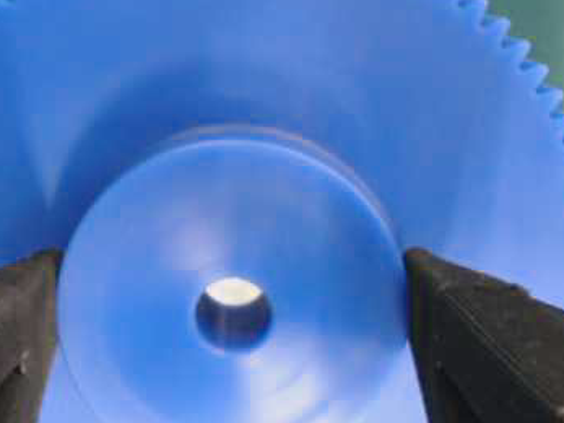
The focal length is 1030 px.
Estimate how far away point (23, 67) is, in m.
0.17
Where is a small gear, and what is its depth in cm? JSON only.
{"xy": [148, 82], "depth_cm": 16.7}
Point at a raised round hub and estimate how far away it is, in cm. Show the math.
Location: (309, 392)
Opposite edges: (59, 306), (402, 306)
Size in the image = 402 - 59 = 343 px
Actual size ~ 5.3 cm
Distance from the camera = focal length * actual size / size in the image = 1030 * 5.3 / 343 = 15.9 cm
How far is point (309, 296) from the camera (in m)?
0.16
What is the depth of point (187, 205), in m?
0.16
